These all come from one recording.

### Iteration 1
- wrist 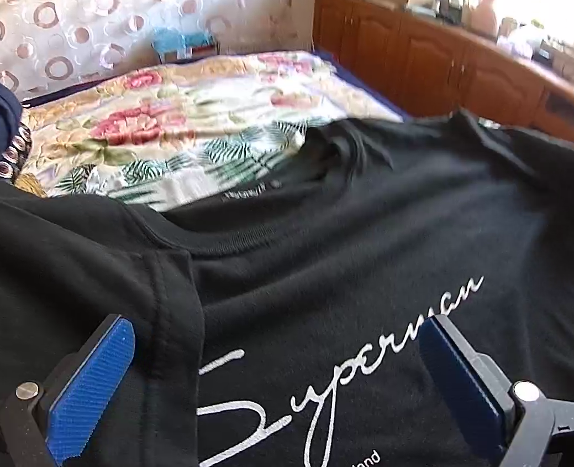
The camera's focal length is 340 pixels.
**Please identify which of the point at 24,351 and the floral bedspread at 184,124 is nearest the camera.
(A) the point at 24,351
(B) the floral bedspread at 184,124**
A


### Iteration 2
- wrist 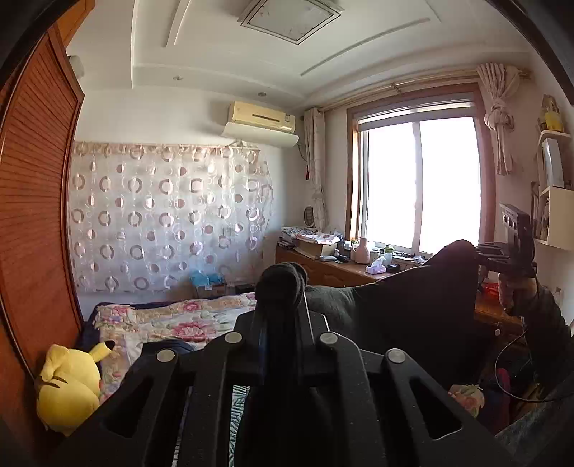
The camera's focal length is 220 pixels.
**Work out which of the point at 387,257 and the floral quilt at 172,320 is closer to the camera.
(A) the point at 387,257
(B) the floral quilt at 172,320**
B


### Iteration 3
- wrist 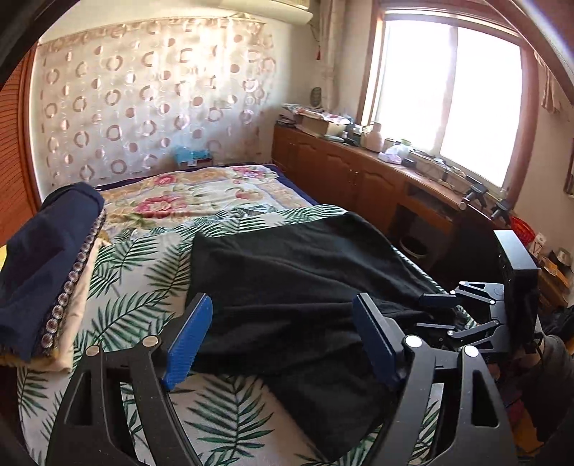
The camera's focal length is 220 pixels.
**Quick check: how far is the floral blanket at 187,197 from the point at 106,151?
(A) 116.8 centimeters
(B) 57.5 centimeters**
A


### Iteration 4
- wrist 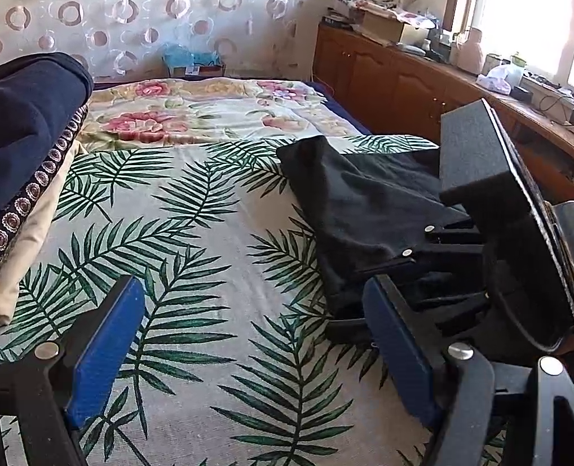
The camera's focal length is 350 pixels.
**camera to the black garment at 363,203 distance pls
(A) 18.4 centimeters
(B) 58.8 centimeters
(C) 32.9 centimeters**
C

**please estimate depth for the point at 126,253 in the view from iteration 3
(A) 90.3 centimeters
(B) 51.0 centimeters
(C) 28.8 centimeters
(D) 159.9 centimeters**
C

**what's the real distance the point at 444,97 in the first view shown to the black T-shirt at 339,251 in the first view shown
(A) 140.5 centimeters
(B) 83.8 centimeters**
A

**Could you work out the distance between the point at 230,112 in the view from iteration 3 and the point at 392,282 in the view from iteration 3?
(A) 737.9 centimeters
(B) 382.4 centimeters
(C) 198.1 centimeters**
C

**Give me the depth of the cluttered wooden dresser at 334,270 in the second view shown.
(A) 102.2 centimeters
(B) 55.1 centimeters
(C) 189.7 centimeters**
C

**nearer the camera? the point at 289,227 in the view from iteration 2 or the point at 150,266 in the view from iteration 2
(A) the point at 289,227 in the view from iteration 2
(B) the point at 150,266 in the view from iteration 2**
B

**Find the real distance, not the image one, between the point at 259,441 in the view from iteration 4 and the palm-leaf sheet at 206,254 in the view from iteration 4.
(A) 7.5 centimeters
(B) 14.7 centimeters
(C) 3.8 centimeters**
B

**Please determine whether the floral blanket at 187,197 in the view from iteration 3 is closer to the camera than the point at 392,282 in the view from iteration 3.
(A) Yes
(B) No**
B

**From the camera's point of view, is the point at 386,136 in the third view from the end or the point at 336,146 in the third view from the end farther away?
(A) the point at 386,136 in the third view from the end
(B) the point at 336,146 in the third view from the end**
B

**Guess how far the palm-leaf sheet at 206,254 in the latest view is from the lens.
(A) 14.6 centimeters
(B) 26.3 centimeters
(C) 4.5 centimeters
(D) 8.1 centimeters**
B

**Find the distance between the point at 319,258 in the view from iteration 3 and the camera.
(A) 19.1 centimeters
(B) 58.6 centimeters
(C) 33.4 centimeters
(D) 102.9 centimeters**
C

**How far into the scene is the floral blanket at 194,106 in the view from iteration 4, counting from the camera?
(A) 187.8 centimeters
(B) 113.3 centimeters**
B

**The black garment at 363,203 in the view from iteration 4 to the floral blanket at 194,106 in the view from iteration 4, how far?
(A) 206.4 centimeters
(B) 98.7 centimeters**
B

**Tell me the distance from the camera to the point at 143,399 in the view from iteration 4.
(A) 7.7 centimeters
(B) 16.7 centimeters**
B

